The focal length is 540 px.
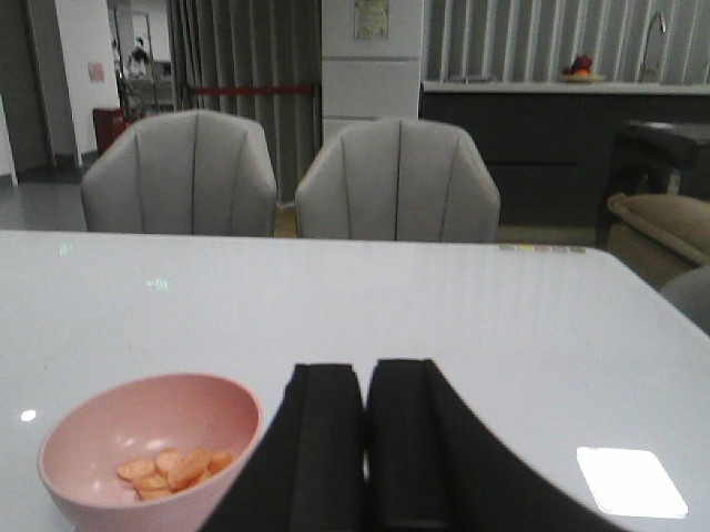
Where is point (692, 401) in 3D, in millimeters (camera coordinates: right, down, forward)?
(304, 133, 492)

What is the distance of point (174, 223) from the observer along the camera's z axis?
1.433m

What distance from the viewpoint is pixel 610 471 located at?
1.328 ft

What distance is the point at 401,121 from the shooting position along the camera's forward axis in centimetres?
137.9

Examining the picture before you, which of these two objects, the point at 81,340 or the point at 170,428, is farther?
the point at 81,340

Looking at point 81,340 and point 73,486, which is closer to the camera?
point 73,486

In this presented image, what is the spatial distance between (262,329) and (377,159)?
0.815m

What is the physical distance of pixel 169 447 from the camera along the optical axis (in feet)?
1.311

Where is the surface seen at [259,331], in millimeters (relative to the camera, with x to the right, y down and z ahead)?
(-104, 88, 607)

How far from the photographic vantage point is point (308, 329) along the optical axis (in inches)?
24.07

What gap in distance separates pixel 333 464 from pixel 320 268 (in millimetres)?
716

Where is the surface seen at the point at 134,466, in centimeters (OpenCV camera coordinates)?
(-15.1, 14.8, 38.2)

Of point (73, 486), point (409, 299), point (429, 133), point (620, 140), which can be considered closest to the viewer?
point (73, 486)

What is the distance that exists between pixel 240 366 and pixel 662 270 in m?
1.196

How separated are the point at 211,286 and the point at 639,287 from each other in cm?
57.4

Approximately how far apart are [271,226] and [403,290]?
2.159 ft

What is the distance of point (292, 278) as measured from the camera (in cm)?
76.0

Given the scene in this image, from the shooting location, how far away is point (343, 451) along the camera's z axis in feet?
0.288

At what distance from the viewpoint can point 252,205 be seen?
1.320 meters

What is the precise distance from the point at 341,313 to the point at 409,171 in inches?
29.53

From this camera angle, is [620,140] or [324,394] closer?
[324,394]

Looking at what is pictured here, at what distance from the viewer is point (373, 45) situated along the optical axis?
3057mm

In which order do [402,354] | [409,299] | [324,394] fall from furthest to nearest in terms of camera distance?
[409,299]
[402,354]
[324,394]
